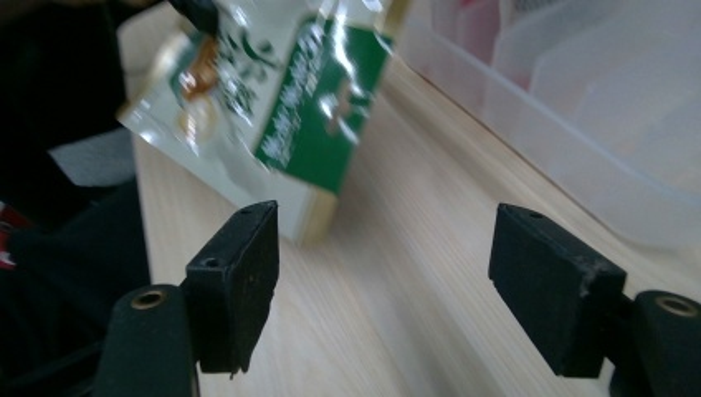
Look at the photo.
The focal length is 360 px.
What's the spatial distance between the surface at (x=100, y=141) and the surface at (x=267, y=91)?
161.7cm
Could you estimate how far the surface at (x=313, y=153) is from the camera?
16.3cm
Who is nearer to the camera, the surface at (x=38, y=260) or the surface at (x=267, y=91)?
the surface at (x=267, y=91)
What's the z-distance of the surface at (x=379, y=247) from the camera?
19.2cm
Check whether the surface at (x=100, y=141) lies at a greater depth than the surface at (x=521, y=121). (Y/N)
Y
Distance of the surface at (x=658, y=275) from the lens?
15.3cm
